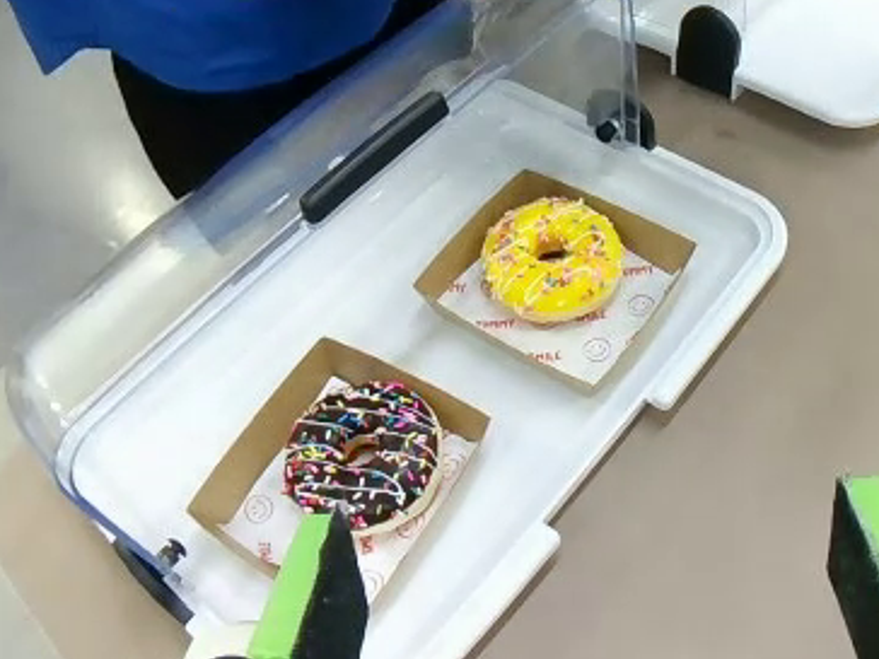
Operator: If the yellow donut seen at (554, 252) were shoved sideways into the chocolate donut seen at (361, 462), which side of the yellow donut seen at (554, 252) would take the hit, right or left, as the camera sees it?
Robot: left
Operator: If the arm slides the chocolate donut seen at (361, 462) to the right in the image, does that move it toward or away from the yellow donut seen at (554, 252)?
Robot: toward
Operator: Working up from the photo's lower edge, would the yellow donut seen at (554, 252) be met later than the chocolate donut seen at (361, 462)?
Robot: yes
